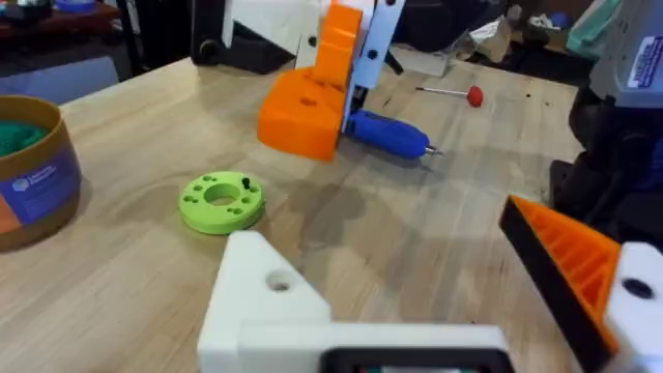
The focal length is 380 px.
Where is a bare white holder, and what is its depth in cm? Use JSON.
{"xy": [271, 300], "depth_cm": 12.6}
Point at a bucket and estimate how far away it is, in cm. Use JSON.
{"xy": [30, 177], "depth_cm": 32.4}
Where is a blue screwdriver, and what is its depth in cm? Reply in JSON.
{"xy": [385, 132], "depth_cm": 51.9}
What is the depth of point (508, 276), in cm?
37.9
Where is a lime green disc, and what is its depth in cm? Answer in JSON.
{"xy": [221, 200], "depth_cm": 42.9}
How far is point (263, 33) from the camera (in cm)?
32.8
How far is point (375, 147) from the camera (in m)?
0.55
